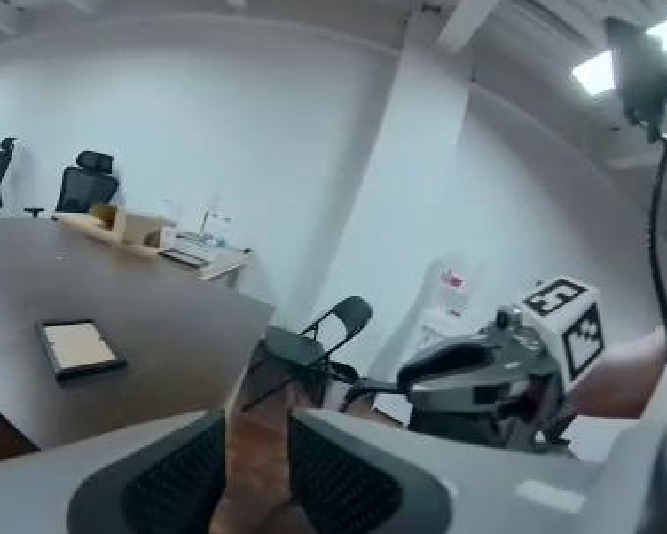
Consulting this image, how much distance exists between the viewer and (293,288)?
76.01 inches

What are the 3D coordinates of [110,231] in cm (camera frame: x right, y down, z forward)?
(-102.1, -18.6, 97.5)

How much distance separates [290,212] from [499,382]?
1776mm

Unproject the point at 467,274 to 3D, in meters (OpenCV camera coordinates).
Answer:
(0.990, 0.044, 1.967)

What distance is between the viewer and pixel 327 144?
181.5cm

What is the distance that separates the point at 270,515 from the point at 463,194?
2.198 meters

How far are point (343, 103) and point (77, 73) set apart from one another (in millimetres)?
2452

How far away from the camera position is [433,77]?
1637 mm

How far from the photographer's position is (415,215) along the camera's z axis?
1.745 meters

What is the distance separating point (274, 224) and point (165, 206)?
76.0 centimetres

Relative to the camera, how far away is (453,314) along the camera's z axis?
188.4 cm

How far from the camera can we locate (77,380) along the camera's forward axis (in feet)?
0.748

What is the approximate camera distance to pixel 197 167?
1.745 m

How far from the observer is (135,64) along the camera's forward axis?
1545 mm

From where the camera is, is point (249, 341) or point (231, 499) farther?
point (231, 499)

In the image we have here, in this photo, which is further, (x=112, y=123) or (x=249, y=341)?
(x=112, y=123)

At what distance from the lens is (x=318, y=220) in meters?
1.882

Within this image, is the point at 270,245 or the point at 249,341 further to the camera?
the point at 270,245

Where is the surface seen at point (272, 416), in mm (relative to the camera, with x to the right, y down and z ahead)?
(-316, 846, 1356)

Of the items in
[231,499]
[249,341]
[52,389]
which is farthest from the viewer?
[231,499]

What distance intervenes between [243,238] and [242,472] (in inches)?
57.96

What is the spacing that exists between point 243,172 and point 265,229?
43.9cm

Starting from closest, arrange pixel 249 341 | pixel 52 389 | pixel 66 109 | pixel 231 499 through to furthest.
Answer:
pixel 52 389 → pixel 249 341 → pixel 231 499 → pixel 66 109
